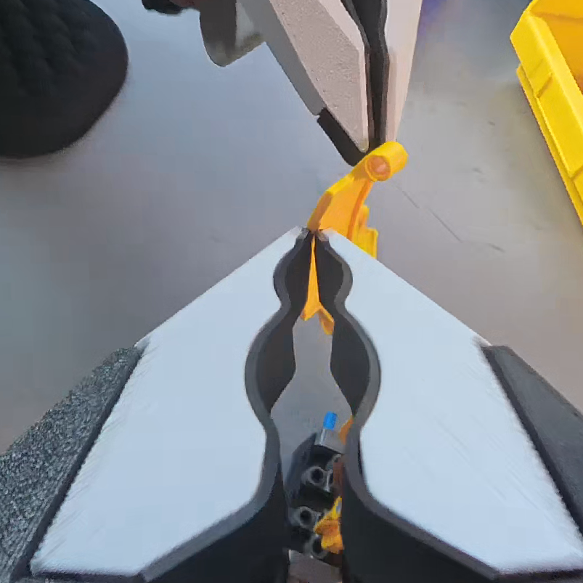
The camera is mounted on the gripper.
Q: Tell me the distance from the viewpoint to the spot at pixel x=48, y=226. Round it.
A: about 11 inches
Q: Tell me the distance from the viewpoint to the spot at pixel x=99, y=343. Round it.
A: about 10 inches
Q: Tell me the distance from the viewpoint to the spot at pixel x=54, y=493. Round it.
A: about 3 inches
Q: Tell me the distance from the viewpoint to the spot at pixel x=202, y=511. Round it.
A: about 3 inches
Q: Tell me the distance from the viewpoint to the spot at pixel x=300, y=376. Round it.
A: about 11 inches
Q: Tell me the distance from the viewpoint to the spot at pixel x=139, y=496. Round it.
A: about 3 inches
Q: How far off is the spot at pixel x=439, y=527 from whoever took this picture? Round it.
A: about 3 inches
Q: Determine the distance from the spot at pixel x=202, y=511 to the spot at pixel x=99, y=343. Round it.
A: about 8 inches
